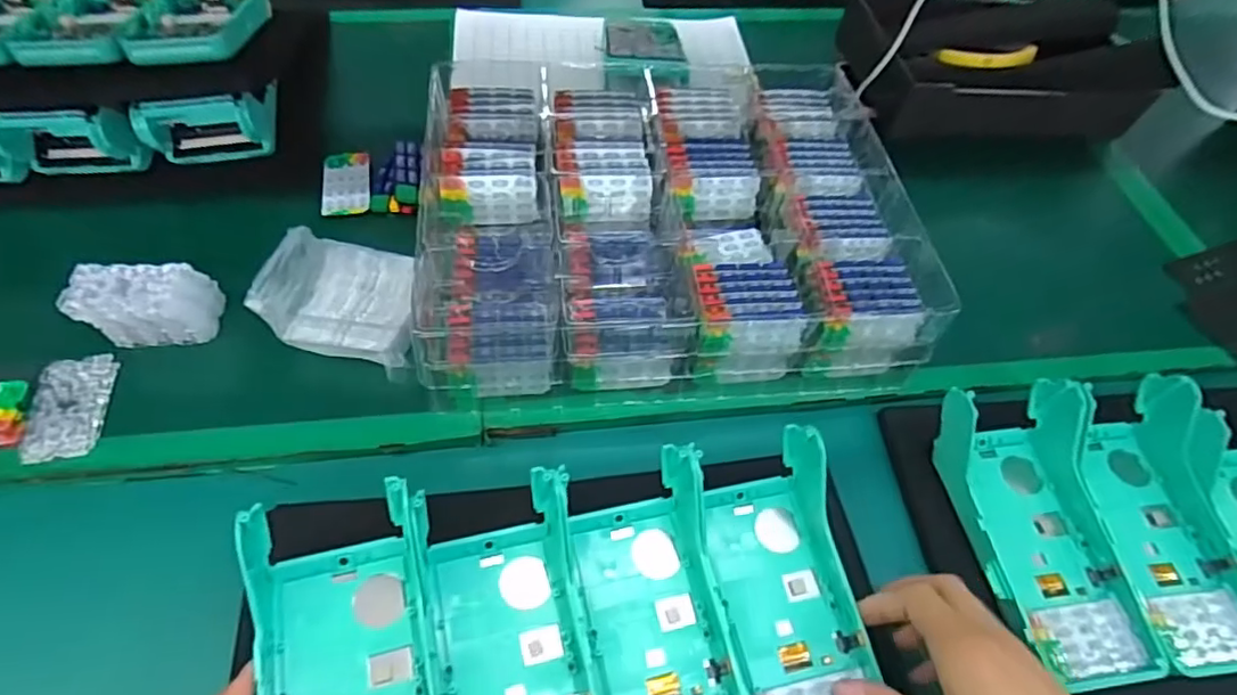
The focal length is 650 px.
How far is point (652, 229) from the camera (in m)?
0.457
